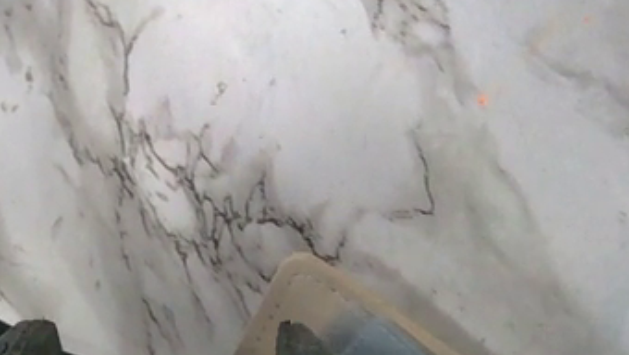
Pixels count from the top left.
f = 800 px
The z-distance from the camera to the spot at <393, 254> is 17.4 cm.
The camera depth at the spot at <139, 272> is 22.9 cm.
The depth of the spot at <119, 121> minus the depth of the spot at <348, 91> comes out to 5.3 cm.
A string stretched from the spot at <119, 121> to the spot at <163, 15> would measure 3.5 cm.
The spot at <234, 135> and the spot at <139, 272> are 5.4 cm apart.
